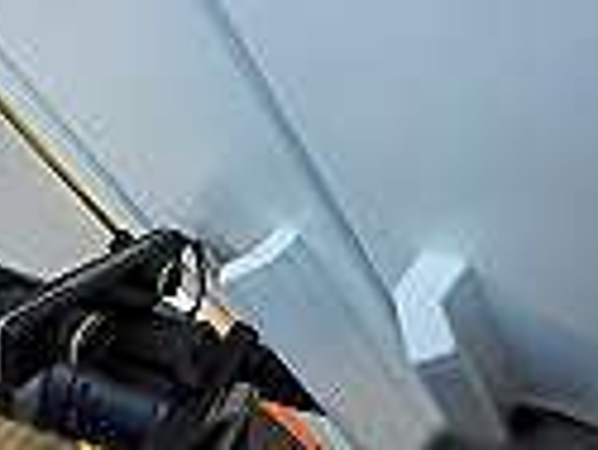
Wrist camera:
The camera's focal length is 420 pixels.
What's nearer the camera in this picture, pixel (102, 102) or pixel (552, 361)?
pixel (552, 361)
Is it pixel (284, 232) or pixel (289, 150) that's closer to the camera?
pixel (289, 150)
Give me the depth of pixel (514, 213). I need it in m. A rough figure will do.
0.07 m
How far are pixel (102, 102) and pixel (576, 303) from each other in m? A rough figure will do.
0.22 m
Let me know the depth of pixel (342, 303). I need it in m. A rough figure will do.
0.15 m
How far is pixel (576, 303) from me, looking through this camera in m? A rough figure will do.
0.08 m
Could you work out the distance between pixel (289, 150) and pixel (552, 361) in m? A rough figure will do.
0.08 m
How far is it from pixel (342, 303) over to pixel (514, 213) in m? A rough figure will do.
0.09 m
